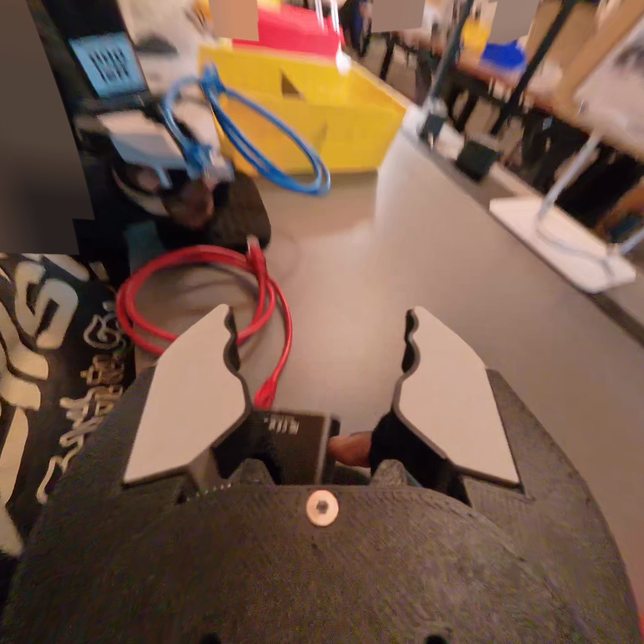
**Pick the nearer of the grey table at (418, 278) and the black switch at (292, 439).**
the black switch

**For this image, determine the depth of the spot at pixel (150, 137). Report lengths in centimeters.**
15.7 cm

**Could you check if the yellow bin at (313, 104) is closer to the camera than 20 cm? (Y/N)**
N

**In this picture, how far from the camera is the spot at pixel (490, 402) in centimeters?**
7.6 cm

